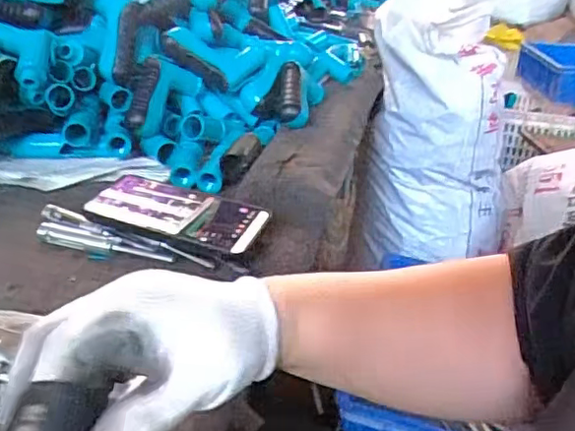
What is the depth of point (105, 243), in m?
0.50
